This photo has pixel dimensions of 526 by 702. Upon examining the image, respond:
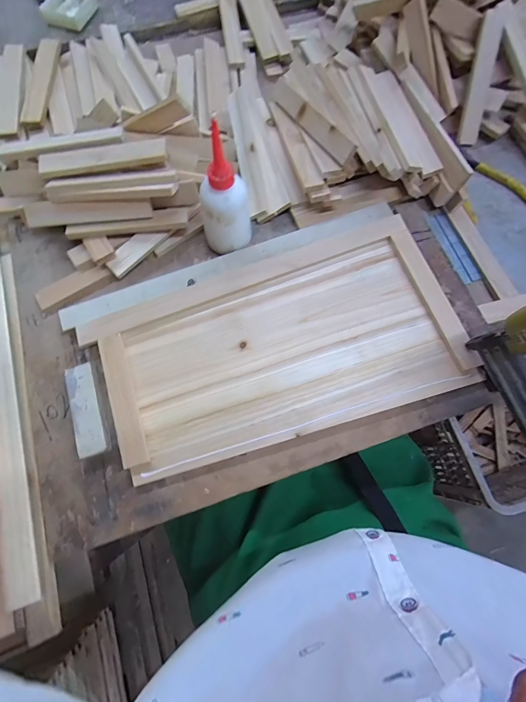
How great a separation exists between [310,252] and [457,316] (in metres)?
0.206

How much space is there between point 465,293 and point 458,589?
332 mm

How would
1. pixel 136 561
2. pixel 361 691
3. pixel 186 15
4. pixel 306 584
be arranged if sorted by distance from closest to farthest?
pixel 361 691
pixel 306 584
pixel 186 15
pixel 136 561

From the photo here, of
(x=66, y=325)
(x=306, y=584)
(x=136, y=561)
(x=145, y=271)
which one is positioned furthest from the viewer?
(x=136, y=561)

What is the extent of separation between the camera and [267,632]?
9.14 inches

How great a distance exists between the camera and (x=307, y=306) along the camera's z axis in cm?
42.0

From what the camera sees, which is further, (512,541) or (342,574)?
(512,541)

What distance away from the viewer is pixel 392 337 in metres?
0.417

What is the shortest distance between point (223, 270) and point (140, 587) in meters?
0.793

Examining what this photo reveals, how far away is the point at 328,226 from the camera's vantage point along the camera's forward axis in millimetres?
460

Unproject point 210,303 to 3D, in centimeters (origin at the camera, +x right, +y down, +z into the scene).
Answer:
(-6.7, -6.1, 42.1)

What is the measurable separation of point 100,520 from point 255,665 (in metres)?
0.224

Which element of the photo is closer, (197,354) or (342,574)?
(342,574)

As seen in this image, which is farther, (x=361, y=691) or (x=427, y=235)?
(x=427, y=235)

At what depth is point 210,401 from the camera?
0.391 metres

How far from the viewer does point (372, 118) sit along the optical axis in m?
0.476

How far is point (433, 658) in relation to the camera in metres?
0.190

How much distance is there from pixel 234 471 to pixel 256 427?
0.055m

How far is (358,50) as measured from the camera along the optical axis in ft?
1.867

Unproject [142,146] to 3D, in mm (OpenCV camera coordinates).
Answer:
(-149, -253, 406)

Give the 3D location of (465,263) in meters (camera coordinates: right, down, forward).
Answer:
(0.282, -0.121, 0.457)

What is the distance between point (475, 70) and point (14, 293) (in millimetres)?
731

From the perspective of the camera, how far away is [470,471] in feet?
2.405
